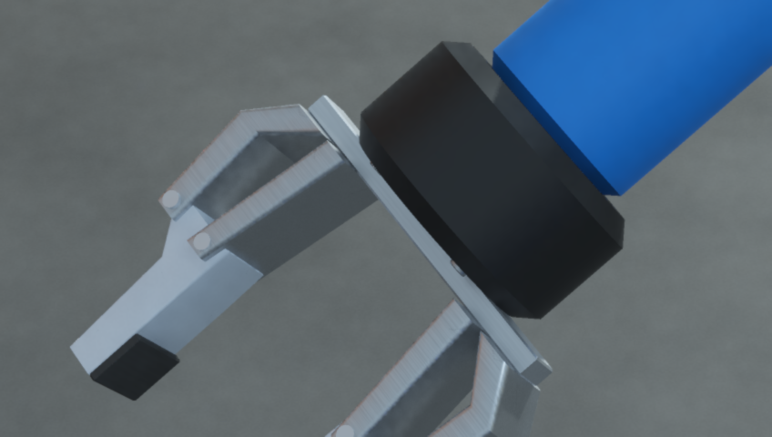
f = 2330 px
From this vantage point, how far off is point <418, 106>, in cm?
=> 53.9cm.
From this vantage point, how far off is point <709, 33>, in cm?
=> 53.4cm.
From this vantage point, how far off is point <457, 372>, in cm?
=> 54.9cm.
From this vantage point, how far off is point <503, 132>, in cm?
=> 52.8cm.
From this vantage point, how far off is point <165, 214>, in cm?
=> 82.1cm.
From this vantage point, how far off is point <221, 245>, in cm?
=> 56.8cm.
